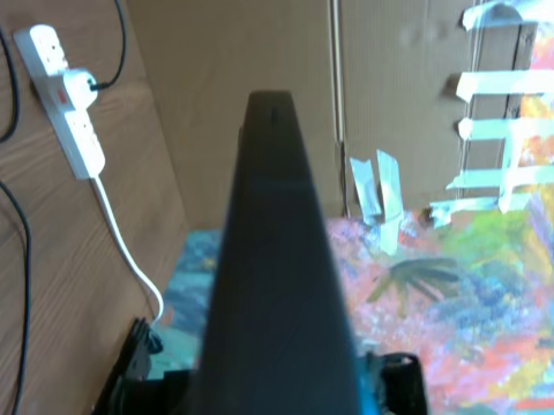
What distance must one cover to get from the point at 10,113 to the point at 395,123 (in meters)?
0.778

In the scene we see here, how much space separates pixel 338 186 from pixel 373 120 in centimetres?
19.1

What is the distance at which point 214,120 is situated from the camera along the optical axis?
3.017 ft

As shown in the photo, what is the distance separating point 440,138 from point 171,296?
92.1cm

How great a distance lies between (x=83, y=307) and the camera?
0.536m

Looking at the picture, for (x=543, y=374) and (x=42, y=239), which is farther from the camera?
(x=543, y=374)

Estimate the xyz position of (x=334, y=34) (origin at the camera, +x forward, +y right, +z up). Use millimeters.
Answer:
(823, 125, 381)

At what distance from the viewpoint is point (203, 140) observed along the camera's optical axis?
0.945 meters

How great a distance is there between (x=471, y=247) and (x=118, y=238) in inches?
37.72

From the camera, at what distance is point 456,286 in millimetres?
1169

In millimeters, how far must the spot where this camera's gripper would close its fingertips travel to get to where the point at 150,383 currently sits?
550

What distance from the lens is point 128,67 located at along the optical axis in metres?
0.777

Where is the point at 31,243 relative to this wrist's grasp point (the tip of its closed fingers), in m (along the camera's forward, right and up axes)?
(0.350, -0.294, -0.010)

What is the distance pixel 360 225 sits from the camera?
3.486ft

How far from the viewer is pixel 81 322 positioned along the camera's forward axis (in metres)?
0.526

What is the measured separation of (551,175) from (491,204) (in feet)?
0.522

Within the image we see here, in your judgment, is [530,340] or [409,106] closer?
[409,106]

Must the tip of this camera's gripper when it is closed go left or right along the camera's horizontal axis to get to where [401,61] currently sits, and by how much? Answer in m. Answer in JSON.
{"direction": "right", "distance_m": 0.282}

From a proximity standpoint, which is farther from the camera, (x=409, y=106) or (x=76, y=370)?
(x=409, y=106)

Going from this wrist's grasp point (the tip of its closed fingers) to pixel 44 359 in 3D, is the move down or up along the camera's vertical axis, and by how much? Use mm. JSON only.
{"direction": "down", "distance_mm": 151}

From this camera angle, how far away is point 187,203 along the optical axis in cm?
103.6

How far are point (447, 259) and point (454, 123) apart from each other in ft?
1.376

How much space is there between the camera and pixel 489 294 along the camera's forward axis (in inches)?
46.63

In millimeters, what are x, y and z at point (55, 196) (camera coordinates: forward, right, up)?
(500, -299, 15)

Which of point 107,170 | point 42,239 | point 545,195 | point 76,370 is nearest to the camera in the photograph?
point 42,239

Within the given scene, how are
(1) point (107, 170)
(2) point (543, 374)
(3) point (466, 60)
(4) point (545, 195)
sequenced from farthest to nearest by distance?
(2) point (543, 374), (4) point (545, 195), (3) point (466, 60), (1) point (107, 170)

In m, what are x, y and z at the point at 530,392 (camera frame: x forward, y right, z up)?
(1.419, 0.958, -0.701)
